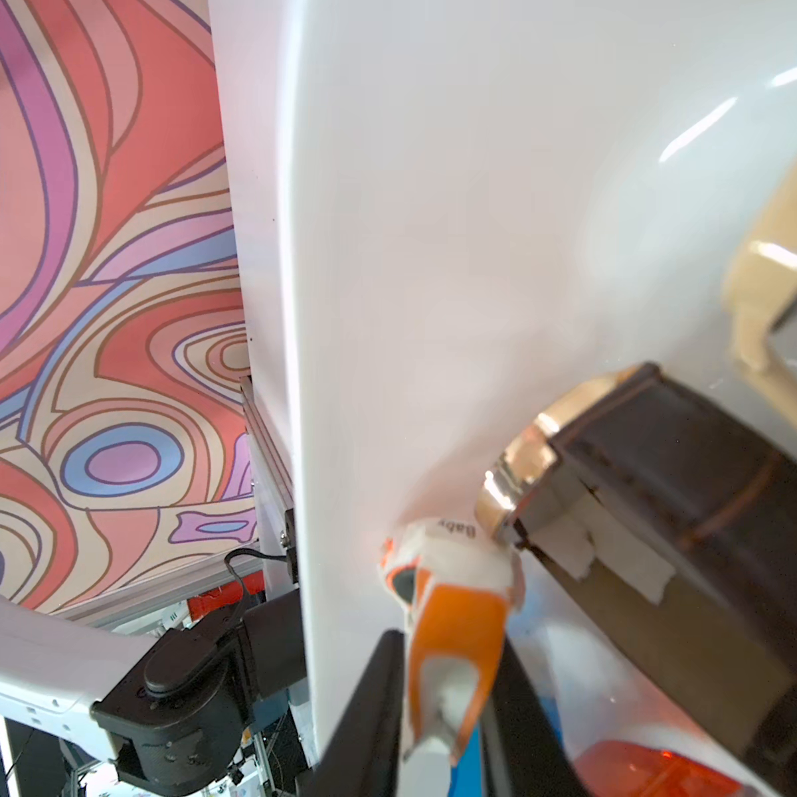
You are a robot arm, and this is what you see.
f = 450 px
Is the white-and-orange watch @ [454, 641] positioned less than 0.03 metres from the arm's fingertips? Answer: yes
